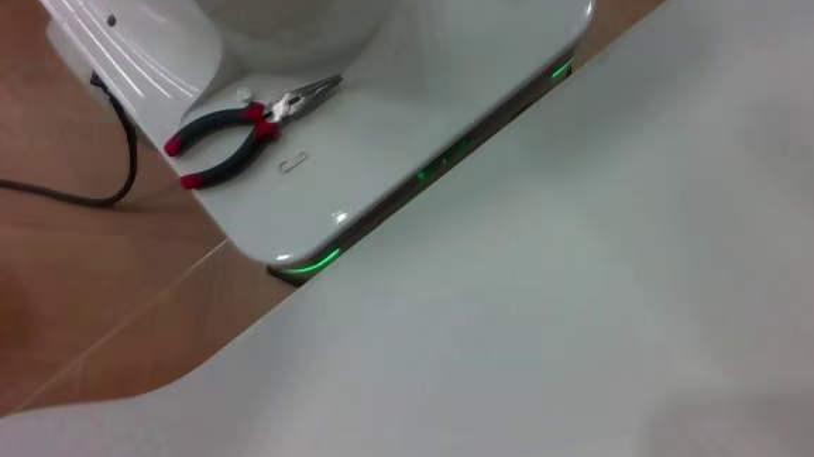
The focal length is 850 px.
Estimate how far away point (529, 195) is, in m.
0.24
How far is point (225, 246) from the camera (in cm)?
100.5
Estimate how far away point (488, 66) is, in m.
0.73
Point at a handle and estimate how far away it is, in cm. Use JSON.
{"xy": [215, 122], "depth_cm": 71.5}
